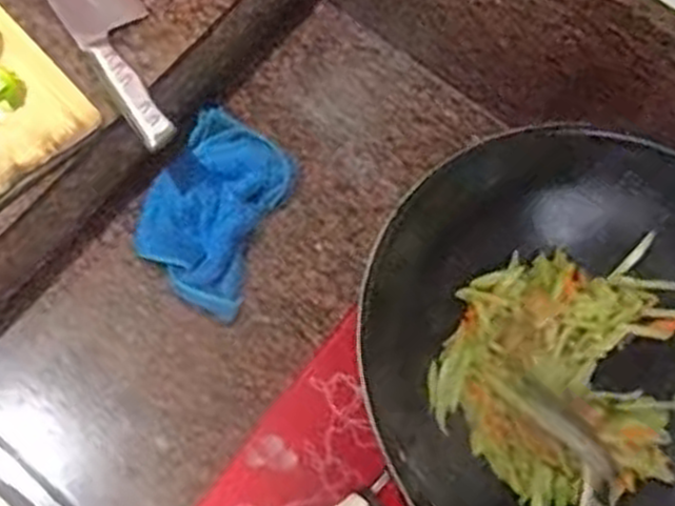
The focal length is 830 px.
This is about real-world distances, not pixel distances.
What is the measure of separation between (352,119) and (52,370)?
37.5cm

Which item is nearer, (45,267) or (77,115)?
(77,115)

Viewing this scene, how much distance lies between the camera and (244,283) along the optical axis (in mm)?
743

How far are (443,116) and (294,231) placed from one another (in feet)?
0.631

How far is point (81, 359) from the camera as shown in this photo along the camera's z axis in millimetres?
702

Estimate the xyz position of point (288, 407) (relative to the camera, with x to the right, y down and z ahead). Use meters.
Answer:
(-0.045, 0.132, 0.723)

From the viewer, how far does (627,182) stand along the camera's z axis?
696mm

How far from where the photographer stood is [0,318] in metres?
0.685

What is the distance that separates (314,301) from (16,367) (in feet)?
0.894

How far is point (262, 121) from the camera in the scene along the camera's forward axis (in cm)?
80.6

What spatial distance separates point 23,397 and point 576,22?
55.2cm

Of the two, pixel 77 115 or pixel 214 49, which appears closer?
pixel 77 115

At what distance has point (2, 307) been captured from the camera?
0.684 metres

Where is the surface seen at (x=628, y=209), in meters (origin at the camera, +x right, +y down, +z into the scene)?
(0.226, -0.036, 0.704)

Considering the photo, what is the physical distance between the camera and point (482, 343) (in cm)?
68.3

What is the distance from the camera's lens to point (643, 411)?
69.9 centimetres

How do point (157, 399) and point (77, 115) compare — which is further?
point (157, 399)

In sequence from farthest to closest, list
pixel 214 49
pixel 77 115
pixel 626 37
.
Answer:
pixel 214 49 > pixel 626 37 > pixel 77 115

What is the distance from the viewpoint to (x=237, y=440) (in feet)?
2.355

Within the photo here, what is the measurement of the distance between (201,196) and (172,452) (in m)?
0.223

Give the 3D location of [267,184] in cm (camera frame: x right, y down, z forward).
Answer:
(-6.5, -6.3, 75.4)

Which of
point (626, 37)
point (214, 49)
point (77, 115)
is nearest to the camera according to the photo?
point (77, 115)

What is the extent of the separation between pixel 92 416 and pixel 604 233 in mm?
451
